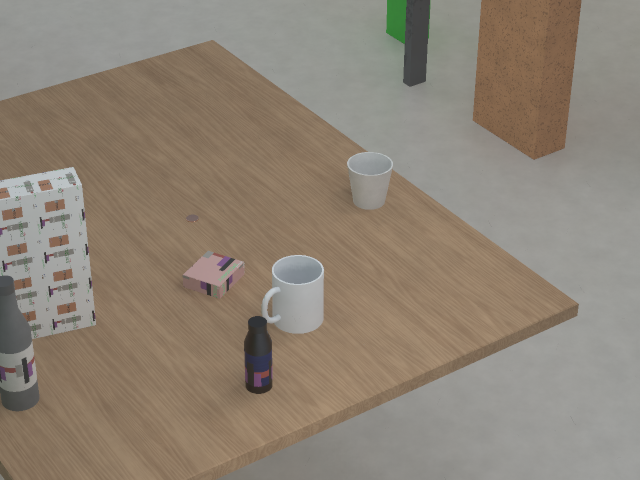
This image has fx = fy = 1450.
How far back from the lens is point 33,321 in cm? No need to be exact. Don't use digits.
Two hundred forty-three centimetres
How far off is the mug located at 296,294 from whoever took this picture in cm? No need to be exact. Don't use digits.
Two hundred forty-two centimetres
Has the bottle located at 258,356 got more than 430 centimetres of space between it and the camera?
No
Depth estimate for the cup located at 369,179, please. Measure in cm. No need to be exact. Don't use digits.
Two hundred seventy-three centimetres
What's the straight distance from the bottle located at 258,356 over to the mug located at 296,294 in cm? No need to be exact. Don't use digits.
Seventeen centimetres
In this picture, how far from the camera is point 358,177 in cm? No need to be exact. Don't use digits.
Two hundred seventy-four centimetres
